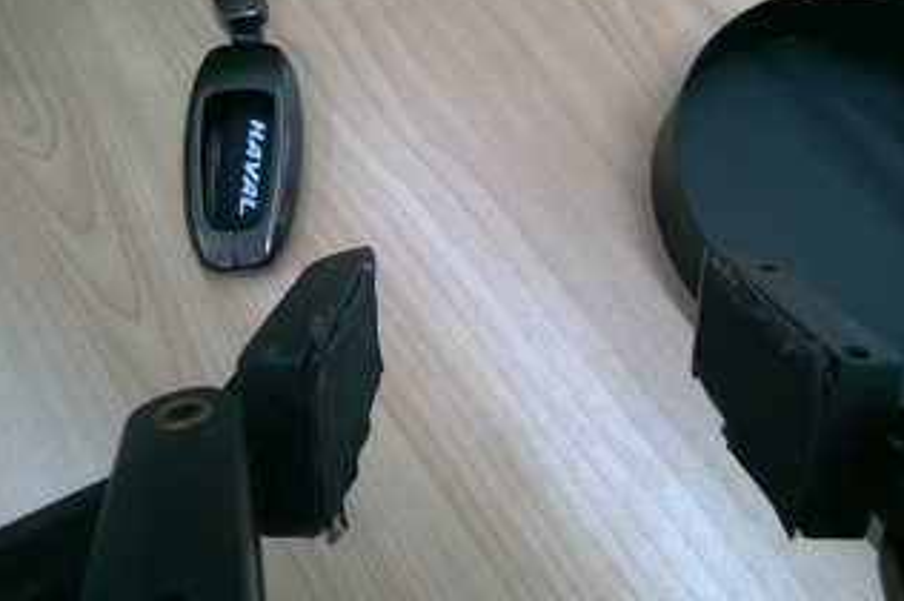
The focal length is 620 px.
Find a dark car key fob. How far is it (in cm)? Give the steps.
Position in the image: (244, 113)
Endpoints: (190, 107), (298, 107)
Apparent span = 298 − 190 = 108 px
Physical span ≈ 3.8 cm
Distance from the camera = focal length × physical span / apparent span = 620 × 3.8 / 108 = 21.8 cm
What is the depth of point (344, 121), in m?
0.243
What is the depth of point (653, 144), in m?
0.246
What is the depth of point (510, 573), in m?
0.192
